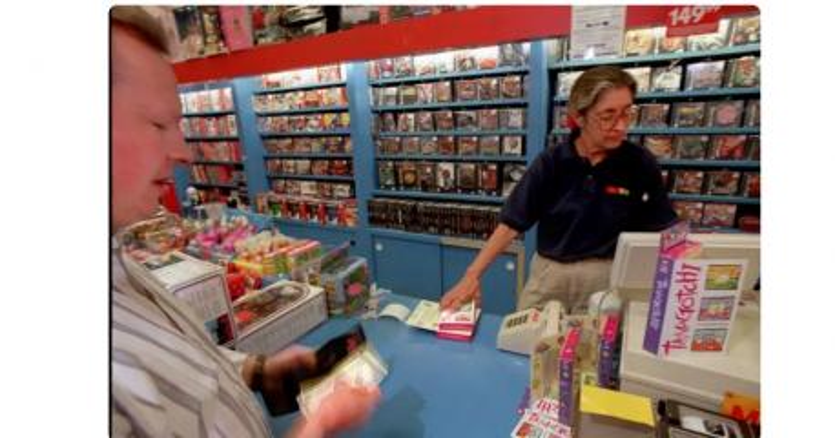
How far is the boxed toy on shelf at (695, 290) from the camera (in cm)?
77.2
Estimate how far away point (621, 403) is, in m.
0.742
